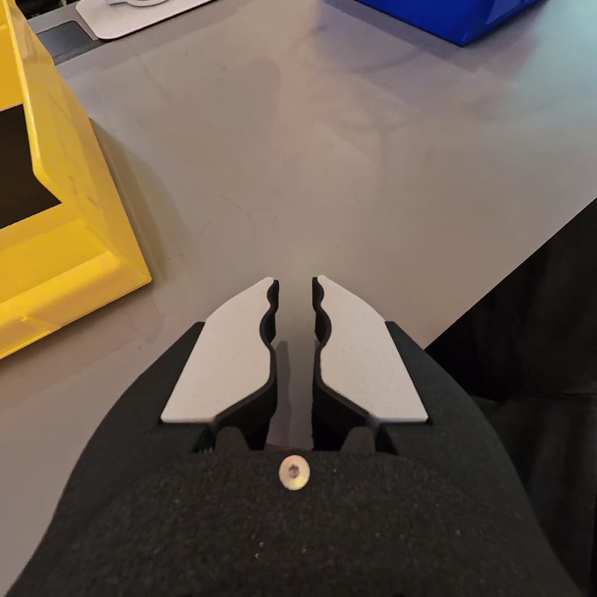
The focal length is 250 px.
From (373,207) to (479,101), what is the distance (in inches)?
7.17

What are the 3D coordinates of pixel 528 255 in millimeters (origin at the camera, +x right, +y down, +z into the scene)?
(175, -33, 191)

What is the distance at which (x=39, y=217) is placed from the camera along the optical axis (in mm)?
234

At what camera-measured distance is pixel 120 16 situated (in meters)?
0.383

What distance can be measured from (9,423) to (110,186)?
0.193 meters

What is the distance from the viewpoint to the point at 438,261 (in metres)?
0.194

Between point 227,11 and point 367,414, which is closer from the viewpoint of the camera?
point 367,414

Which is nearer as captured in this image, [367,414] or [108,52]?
[367,414]

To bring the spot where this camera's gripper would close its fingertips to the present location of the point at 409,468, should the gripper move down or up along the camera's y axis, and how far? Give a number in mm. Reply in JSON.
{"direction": "down", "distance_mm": 43}

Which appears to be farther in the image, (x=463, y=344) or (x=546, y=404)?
(x=463, y=344)

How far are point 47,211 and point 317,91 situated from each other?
0.305 meters

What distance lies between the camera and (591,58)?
274 millimetres

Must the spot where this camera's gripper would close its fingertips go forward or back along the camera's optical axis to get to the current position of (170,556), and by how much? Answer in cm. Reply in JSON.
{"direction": "back", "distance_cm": 10.4}

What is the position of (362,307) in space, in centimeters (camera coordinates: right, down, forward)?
(2.6, 0.3, 10.2)

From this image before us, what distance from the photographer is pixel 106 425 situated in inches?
2.39

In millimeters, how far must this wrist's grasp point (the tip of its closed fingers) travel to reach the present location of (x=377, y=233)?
103

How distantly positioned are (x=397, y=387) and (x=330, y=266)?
0.458ft

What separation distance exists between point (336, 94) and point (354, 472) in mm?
354

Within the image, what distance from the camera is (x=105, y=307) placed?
198mm

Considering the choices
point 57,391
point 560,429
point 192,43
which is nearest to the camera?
point 57,391

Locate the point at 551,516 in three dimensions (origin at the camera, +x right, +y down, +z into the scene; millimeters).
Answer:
(174, 150, 172)

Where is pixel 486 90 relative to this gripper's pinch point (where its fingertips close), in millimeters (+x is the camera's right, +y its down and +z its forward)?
(202, -213, 124)

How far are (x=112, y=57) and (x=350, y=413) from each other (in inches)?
21.05

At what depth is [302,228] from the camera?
21.5 centimetres

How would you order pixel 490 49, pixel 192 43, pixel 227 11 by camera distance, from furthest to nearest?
pixel 227 11 > pixel 192 43 > pixel 490 49

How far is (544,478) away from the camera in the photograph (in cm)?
18.6

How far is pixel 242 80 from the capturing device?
305 mm
